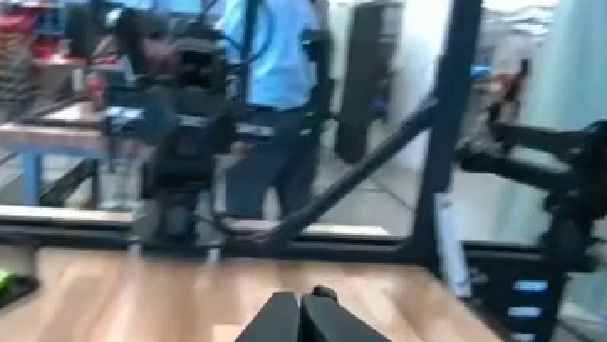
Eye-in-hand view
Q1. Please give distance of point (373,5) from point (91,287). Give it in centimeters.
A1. Somewhere around 402.2 centimeters.

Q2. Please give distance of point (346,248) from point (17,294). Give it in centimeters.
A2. Somewhere around 43.1 centimeters.

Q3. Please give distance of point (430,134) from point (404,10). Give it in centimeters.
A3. Somewhere around 380.0 centimeters.

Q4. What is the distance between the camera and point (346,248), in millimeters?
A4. 774 millimeters.

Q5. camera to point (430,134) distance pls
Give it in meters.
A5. Estimated at 0.750 meters.

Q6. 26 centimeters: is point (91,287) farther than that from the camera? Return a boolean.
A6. True

